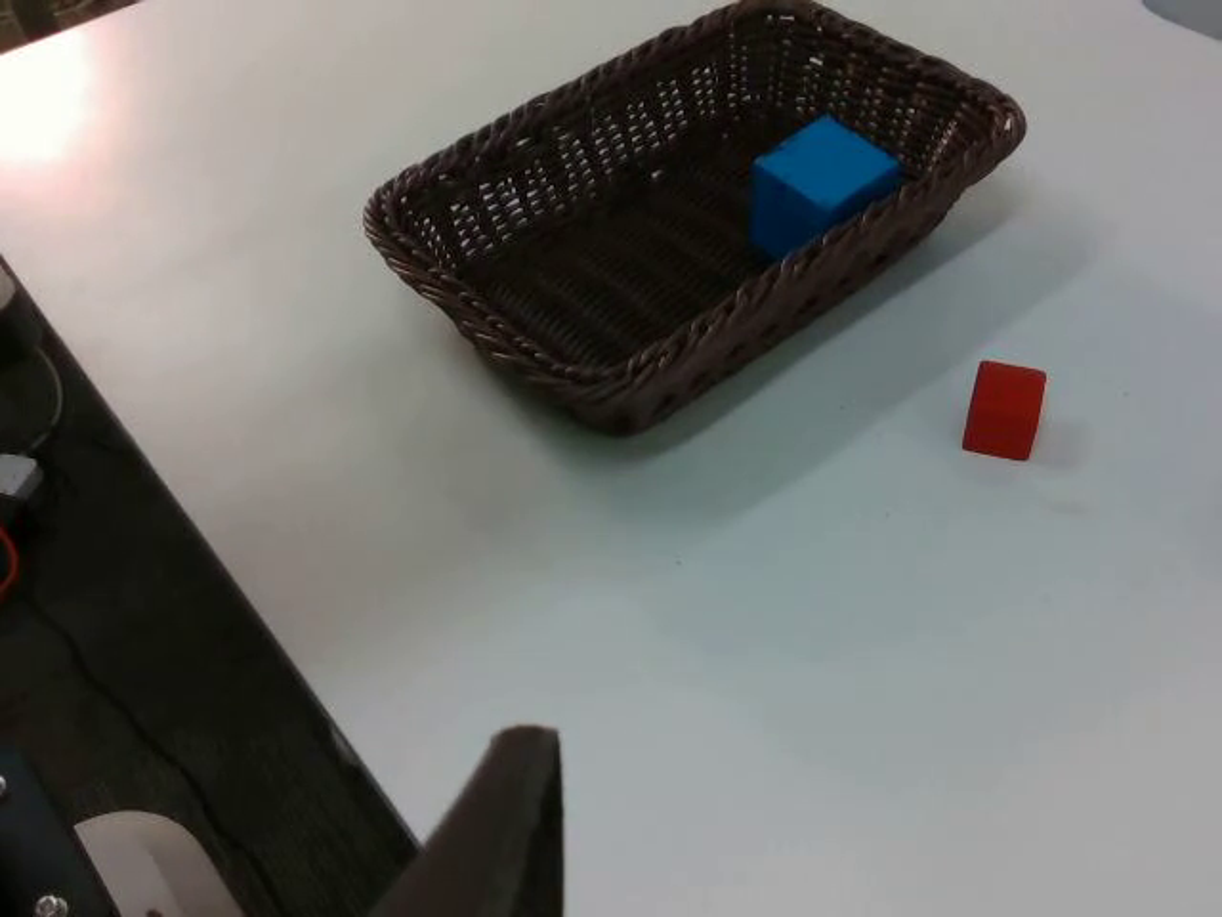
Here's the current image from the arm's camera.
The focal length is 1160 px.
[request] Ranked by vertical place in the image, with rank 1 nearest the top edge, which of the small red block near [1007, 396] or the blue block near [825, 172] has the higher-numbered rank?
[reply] the small red block
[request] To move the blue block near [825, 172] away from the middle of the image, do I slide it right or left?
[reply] right
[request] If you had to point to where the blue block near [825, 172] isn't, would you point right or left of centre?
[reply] left
